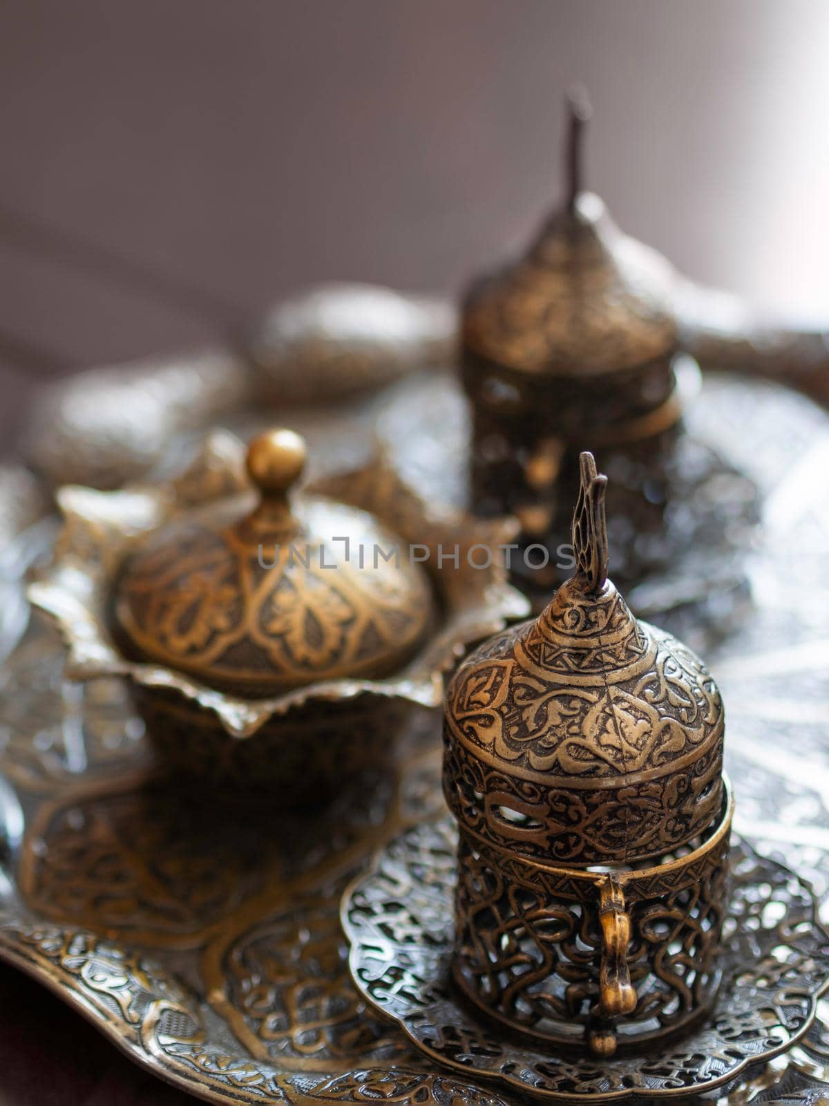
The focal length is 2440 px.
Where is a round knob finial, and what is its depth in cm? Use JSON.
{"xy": [275, 460], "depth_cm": 59.9}
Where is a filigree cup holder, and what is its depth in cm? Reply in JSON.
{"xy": [591, 943], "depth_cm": 52.5}
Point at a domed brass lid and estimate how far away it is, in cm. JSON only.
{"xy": [584, 726], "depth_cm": 50.7}
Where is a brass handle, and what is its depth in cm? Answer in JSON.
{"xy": [615, 952], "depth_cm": 50.7}
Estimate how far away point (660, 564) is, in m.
0.70
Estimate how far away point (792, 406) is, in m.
0.80
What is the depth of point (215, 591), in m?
0.60
